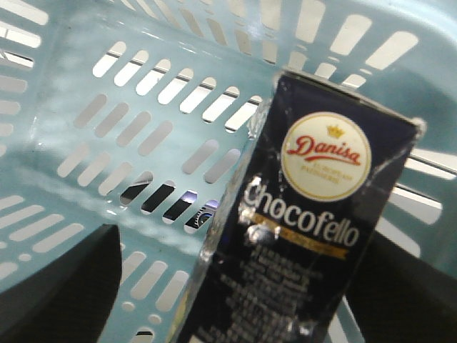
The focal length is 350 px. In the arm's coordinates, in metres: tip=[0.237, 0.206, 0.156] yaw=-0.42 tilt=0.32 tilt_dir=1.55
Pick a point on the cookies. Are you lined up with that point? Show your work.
Cookies: pixel (308, 214)
Spot straight below the gripper: (230, 249)
Gap right in the picture: about 0.022 m
Gap up in the picture: about 0.019 m
Picture right, in the arm's axes = (cos(yaw), sin(yaw)) = (cos(-0.42), sin(-0.42)) = (0.913, -0.408)
Picture up, in the arm's axes = (-sin(yaw), cos(yaw)) = (0.408, 0.913)
Move = gap right * picture right + gap up * picture up = 0.022 * (0.913, -0.408) + 0.019 * (0.408, 0.913) = (0.028, 0.008) m
Target = tip + move = (0.237, 0.206) + (0.028, 0.008) = (0.265, 0.214) m
Length of the move = sqrt(0.028^2 + 0.008^2) = 0.029 m
Lined up (within 0.02 m)? 0.029 >= 0.02, so no
